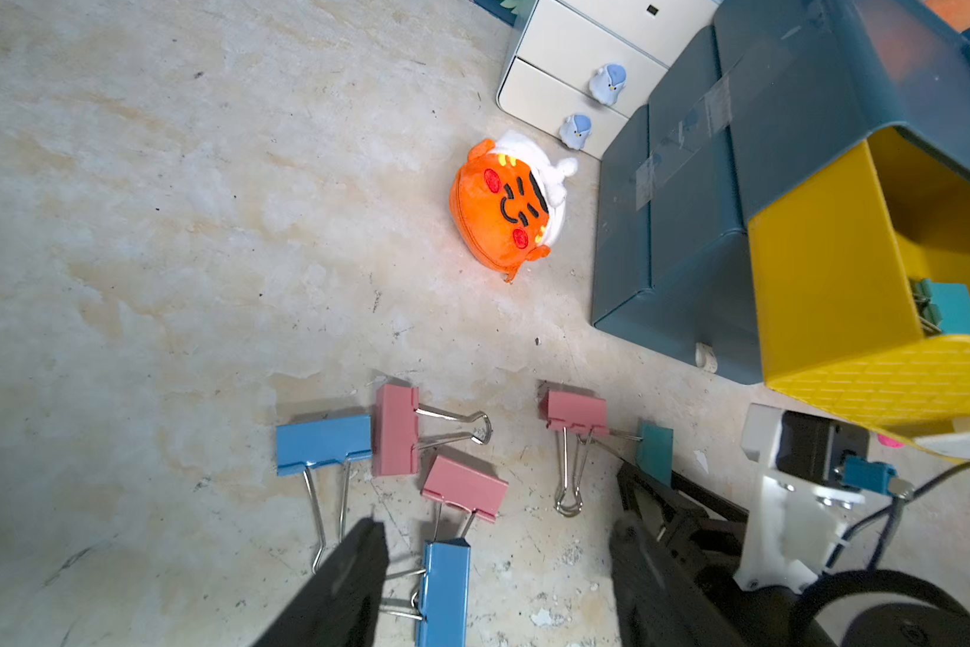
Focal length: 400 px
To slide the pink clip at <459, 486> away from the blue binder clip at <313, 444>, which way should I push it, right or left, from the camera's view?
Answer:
right
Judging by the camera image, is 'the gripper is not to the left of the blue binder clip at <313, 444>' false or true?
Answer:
true
